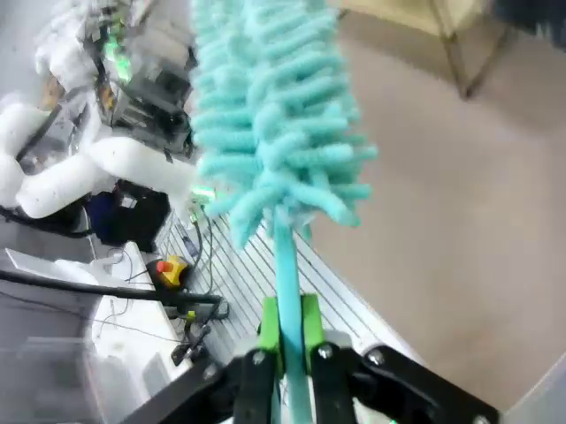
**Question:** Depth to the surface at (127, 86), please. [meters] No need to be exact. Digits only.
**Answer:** 1.95

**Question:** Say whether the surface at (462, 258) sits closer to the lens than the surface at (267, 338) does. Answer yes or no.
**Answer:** no

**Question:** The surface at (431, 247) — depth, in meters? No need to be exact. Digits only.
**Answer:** 0.46

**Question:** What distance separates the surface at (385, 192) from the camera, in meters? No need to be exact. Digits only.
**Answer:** 0.53

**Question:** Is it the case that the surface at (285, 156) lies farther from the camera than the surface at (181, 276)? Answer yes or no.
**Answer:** no

